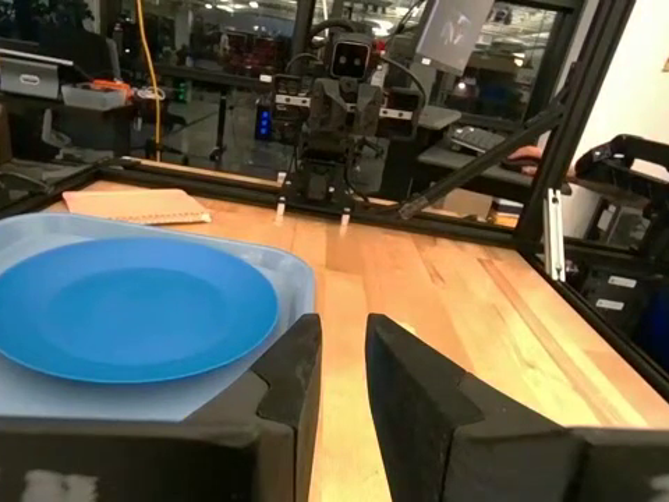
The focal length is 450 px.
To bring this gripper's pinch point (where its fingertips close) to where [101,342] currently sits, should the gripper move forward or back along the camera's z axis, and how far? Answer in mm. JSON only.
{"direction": "forward", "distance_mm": 242}

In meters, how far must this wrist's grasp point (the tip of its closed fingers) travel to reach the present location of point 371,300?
0.418

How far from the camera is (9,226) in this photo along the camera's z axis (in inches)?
18.26

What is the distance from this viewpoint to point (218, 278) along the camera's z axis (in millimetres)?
479

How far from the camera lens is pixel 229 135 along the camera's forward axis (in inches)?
146.98

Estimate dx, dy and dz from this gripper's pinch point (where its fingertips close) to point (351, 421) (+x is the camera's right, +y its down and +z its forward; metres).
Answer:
(0.011, 0.106, 0.225)

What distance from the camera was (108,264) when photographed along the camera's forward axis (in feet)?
1.507

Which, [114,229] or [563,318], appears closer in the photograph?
[114,229]

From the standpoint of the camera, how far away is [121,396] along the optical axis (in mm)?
307

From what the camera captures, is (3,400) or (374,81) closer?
(3,400)

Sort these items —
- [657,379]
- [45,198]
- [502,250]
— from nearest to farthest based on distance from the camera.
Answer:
1. [657,379]
2. [45,198]
3. [502,250]

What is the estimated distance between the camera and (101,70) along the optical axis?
9.097 ft

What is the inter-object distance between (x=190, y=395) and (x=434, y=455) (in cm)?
29.7

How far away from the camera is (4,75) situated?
162.6cm

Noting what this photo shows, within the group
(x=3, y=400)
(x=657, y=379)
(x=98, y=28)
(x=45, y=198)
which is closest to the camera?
(x=3, y=400)

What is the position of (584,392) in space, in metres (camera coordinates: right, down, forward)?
(0.235, 0.134, 0.440)

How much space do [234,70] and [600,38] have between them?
3.319 meters

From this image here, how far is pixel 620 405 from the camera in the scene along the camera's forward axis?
0.433m

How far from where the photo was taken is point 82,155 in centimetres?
264.3

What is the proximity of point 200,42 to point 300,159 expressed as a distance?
3298 millimetres

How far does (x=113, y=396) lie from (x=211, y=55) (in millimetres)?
3723

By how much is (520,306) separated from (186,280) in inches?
16.47

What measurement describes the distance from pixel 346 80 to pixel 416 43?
2.093 ft

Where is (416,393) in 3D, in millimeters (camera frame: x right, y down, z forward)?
(12, 22, 70)

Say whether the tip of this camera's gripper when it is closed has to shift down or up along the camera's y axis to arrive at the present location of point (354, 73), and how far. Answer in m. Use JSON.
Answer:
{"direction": "up", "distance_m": 0.242}

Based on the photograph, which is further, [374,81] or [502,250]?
[502,250]

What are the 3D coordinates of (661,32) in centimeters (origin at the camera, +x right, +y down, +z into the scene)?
(200.5, -134.5, 293.9)
